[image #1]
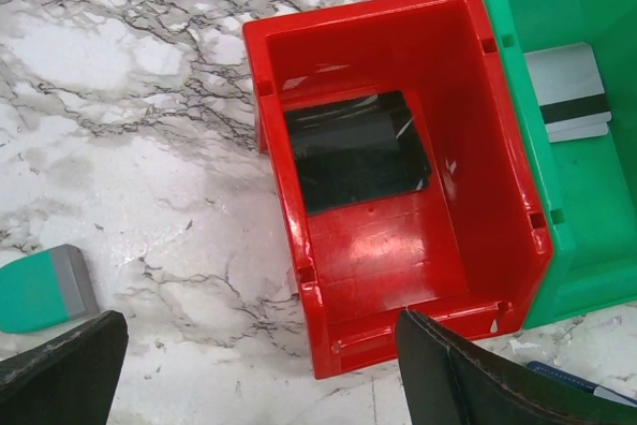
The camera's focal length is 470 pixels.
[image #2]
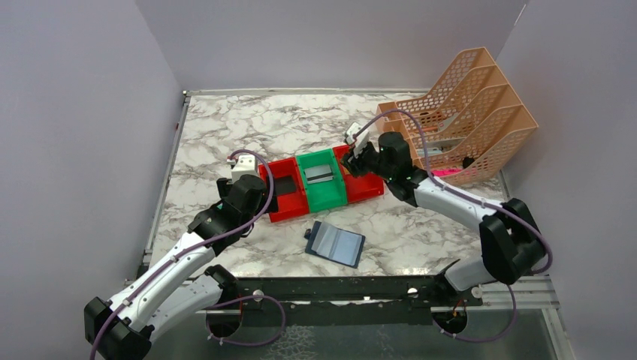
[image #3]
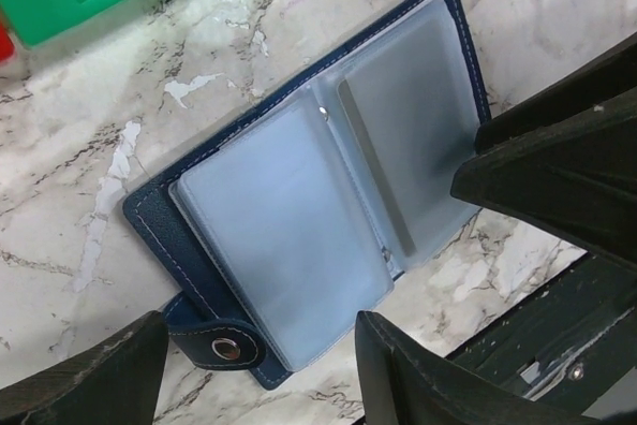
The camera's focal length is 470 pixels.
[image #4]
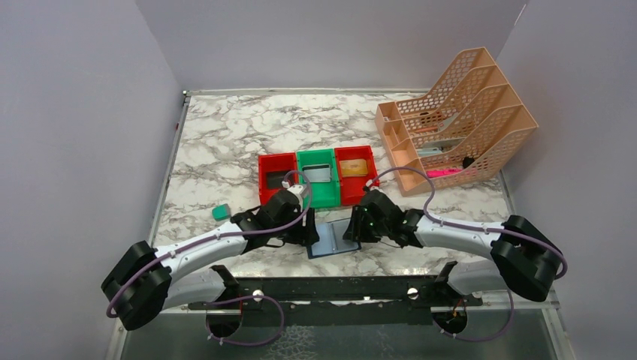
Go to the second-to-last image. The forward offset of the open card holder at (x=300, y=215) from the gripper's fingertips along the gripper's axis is 45 mm.
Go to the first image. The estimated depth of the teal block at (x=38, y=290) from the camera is 257 mm.
